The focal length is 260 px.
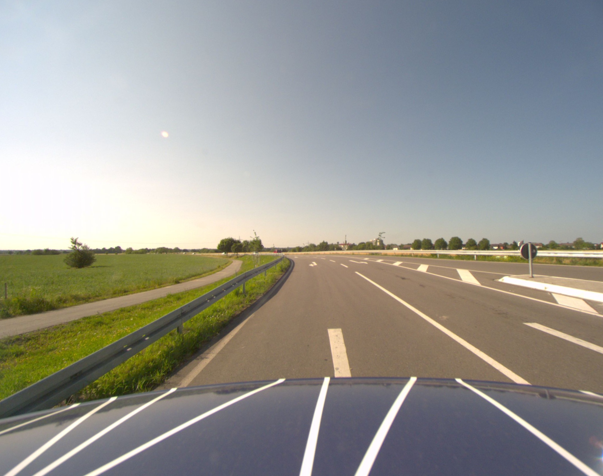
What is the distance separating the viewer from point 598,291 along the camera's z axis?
20.2ft

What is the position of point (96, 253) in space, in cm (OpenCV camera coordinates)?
(-4547, 351, 6273)

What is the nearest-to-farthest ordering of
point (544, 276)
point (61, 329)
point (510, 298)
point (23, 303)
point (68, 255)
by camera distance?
1. point (510, 298)
2. point (61, 329)
3. point (544, 276)
4. point (23, 303)
5. point (68, 255)

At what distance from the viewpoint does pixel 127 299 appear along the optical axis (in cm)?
1537

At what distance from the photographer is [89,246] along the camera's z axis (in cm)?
6149

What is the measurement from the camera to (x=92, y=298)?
15.7 metres

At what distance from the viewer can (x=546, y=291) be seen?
22.2 ft

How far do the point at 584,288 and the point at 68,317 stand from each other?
1770 cm

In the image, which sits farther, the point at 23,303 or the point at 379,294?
the point at 23,303

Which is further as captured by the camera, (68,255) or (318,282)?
(68,255)

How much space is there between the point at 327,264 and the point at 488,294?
1432cm

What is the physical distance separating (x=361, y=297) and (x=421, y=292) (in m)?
2.06

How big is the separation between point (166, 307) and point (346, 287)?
337 inches

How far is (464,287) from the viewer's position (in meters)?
8.55

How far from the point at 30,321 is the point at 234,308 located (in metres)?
8.50

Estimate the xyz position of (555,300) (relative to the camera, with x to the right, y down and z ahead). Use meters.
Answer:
(6.84, 1.65, 6.08)

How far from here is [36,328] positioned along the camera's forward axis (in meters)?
9.08

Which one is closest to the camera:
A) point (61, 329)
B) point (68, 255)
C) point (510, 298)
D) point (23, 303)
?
point (510, 298)

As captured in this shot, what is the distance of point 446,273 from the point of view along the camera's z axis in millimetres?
12388

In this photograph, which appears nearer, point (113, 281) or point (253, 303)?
point (253, 303)

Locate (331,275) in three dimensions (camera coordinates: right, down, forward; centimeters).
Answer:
(174, 205, 1379)

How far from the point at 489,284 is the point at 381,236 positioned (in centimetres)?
3673

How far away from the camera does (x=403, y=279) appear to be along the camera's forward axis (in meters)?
11.0
